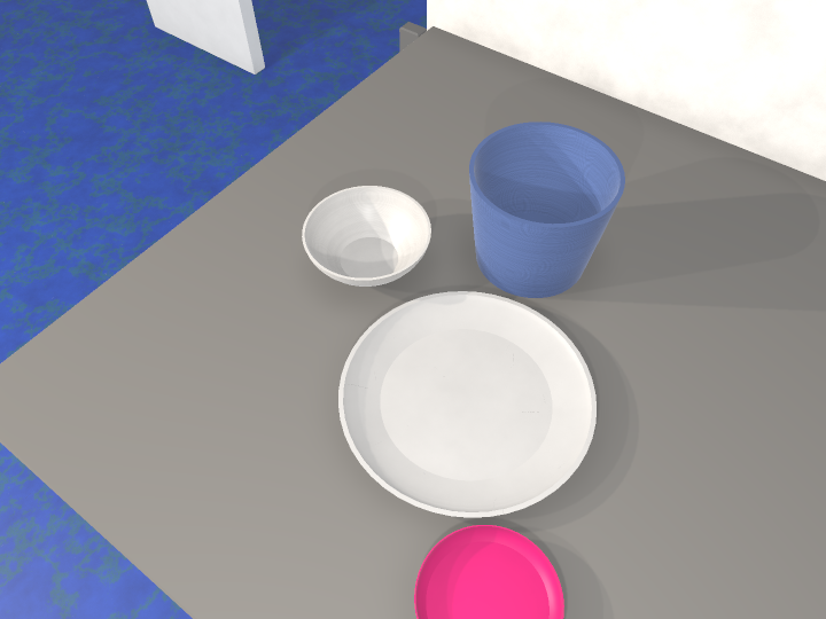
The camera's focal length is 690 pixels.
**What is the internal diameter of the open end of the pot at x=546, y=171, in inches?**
5.6

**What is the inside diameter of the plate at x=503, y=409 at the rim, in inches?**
9.2

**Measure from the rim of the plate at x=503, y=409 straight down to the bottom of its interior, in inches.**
0.6

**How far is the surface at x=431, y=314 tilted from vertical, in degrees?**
70

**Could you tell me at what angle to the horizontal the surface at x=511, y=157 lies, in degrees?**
83

